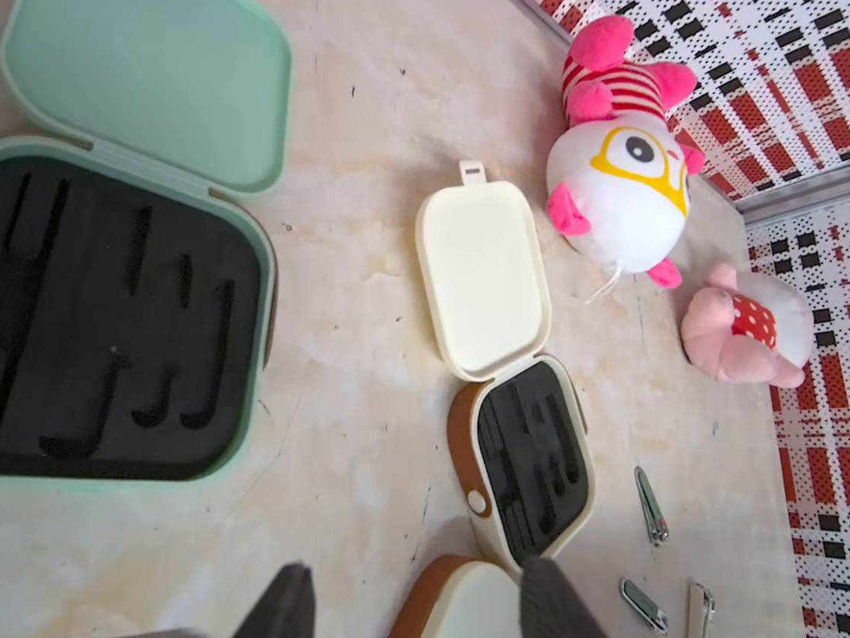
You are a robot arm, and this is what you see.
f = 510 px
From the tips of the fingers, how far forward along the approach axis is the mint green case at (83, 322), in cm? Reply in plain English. To be level with the mint green case at (83, 322), the gripper must still advance 9 cm.
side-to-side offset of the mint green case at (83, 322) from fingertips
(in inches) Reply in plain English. The sideways correction needed to align the end effector with the mint green case at (83, 322) is 4 in left.
